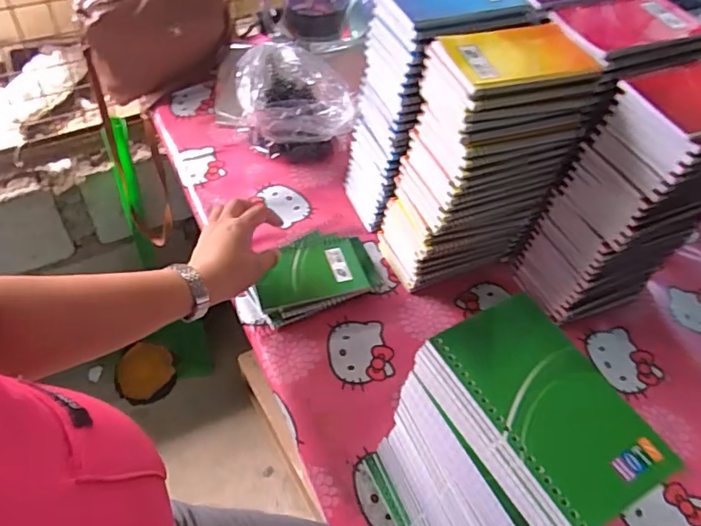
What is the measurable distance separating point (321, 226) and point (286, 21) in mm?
449

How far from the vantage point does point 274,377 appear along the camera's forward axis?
590 millimetres

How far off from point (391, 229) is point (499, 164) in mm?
180

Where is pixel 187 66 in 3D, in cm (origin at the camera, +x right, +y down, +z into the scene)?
(-26.4, -31.4, 85.7)

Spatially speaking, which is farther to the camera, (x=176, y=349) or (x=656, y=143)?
(x=176, y=349)

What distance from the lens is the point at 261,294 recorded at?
0.661 m

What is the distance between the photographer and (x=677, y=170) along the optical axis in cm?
48.2

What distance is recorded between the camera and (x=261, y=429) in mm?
1254

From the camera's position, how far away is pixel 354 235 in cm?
70.3

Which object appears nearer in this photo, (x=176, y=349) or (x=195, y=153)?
(x=195, y=153)

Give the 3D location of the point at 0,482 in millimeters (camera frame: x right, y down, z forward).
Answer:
(-143, 89, 209)

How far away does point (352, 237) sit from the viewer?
694 mm

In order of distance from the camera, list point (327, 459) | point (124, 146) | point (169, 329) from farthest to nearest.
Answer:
point (169, 329), point (124, 146), point (327, 459)

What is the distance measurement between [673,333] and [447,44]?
0.438 meters

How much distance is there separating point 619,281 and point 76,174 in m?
0.922

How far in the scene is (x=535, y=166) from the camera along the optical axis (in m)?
0.574

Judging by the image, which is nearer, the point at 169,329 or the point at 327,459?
the point at 327,459

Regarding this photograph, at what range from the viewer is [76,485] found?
0.238m

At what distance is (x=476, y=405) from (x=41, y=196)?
3.160 ft

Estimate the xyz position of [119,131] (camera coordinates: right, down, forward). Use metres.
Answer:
(-0.409, -0.232, 0.931)

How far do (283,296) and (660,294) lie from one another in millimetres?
465

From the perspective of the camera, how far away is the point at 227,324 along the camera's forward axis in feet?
4.450

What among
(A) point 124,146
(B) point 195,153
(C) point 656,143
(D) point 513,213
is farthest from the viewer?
(A) point 124,146
